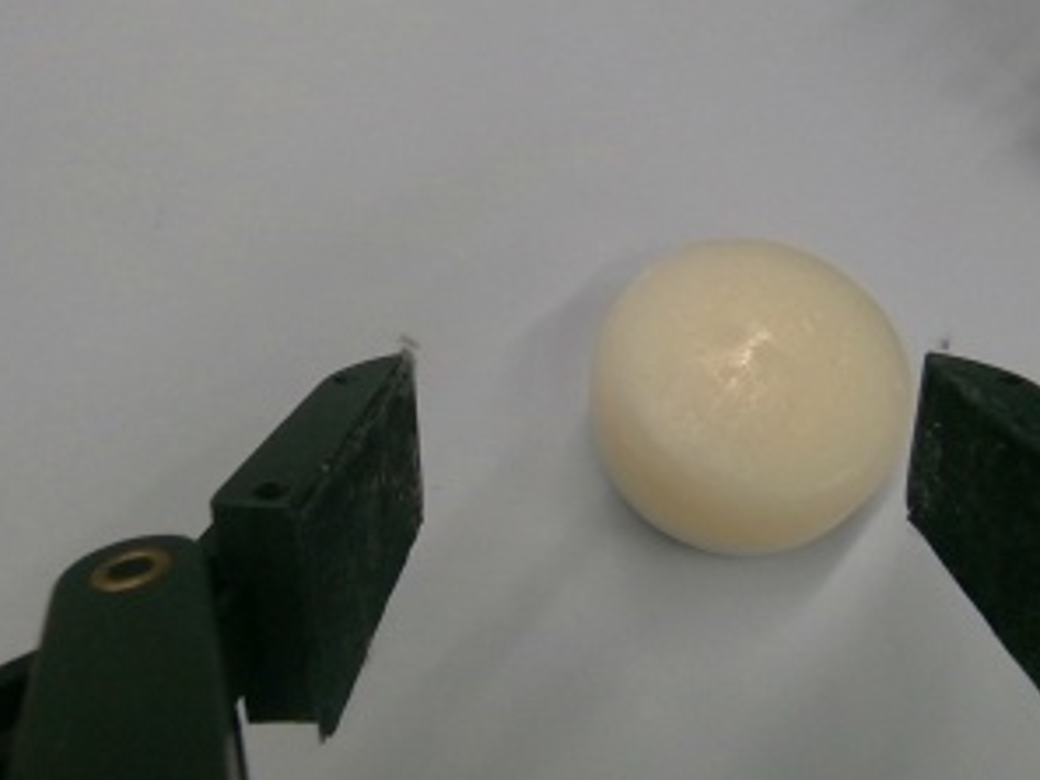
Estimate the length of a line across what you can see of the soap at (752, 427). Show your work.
Real size ≈ 6.6 cm
Endpoints: (752, 243), (752, 554)
Size in the image = 554 − 243 = 311 px
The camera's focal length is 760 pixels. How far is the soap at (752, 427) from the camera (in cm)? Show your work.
Distance from the camera = focal length × real size ÷ size in the image = 760 × 6.6 ÷ 311 = 16.1 cm
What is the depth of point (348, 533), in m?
0.076
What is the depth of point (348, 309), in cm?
19.6
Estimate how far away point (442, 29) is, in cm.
25.2
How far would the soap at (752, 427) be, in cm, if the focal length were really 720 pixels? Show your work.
Distance from the camera = focal length × real size ÷ size in the image = 720 × 6.6 ÷ 311 = 15.3 cm
